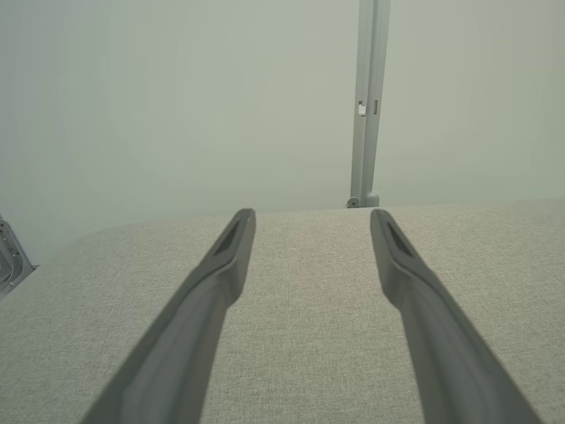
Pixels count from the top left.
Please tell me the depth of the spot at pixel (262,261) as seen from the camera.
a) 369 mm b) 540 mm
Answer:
a)
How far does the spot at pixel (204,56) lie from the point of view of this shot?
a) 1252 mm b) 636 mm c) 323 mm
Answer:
b)
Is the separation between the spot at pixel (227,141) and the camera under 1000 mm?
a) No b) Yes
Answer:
b)
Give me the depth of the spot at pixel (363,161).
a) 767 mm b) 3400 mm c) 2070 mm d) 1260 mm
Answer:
a)
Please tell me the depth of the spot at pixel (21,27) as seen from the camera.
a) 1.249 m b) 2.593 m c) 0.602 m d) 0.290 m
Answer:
c)
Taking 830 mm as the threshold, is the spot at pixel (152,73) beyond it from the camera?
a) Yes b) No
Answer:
b)
